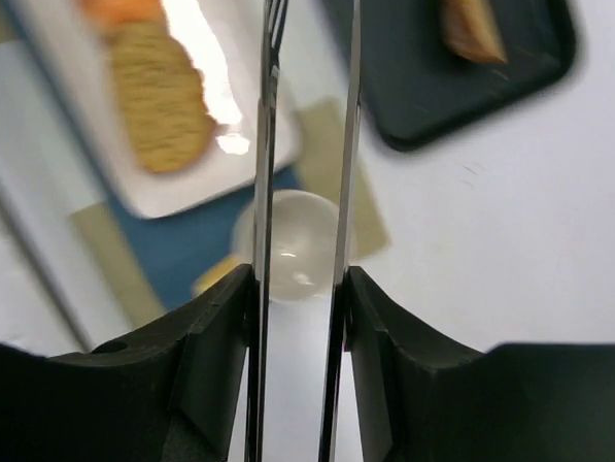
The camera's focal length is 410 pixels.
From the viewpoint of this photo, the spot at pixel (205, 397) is 9 cm away.
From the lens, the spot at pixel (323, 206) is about 28 cm away.
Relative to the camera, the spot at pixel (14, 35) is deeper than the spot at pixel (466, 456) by 27 cm.
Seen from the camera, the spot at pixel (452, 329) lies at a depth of 43 cm.
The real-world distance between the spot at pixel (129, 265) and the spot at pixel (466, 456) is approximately 35 cm.
